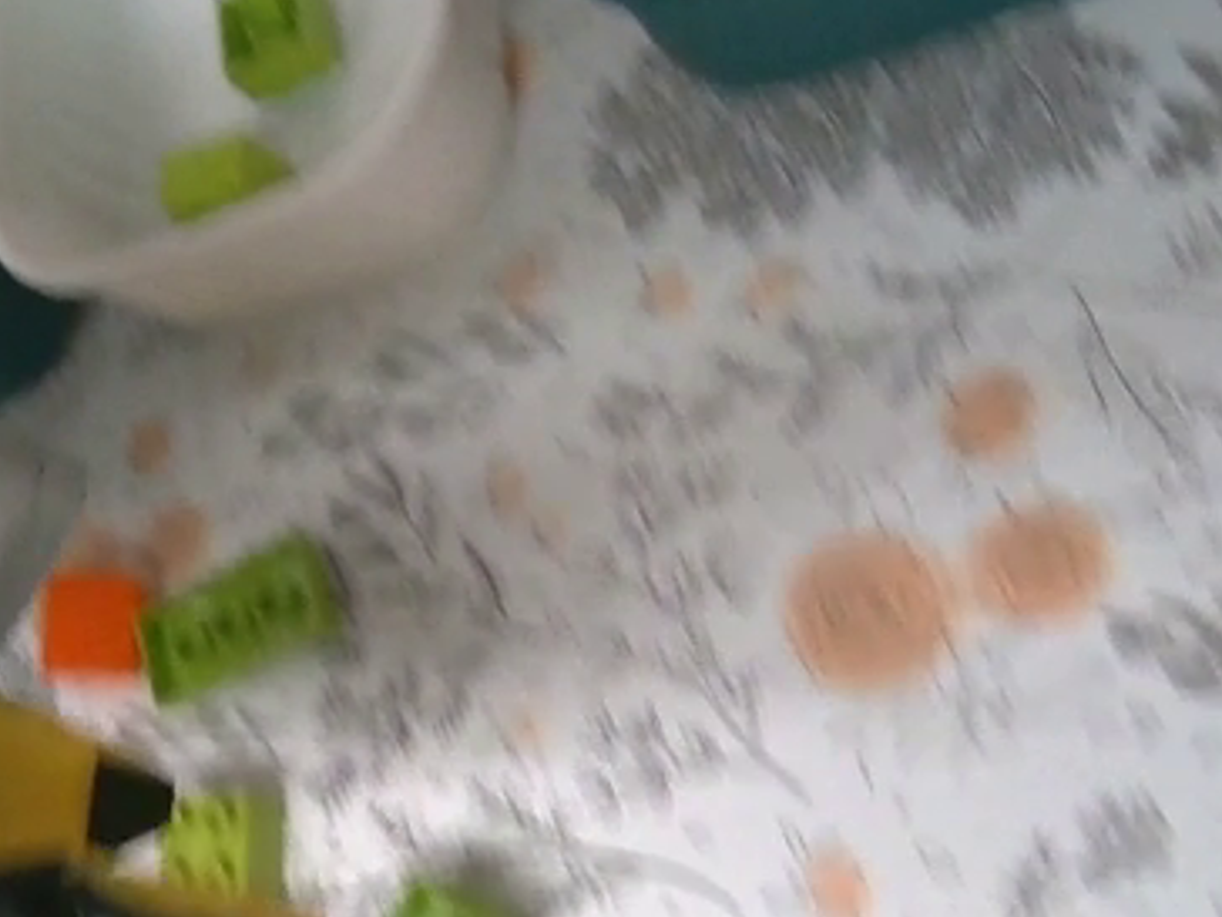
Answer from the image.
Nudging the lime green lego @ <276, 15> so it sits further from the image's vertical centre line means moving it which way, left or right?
Left
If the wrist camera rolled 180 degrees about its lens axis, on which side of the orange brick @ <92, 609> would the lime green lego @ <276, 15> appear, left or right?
Left
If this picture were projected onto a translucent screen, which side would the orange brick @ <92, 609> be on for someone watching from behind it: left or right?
Right
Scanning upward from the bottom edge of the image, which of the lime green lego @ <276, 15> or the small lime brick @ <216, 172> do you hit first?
The small lime brick
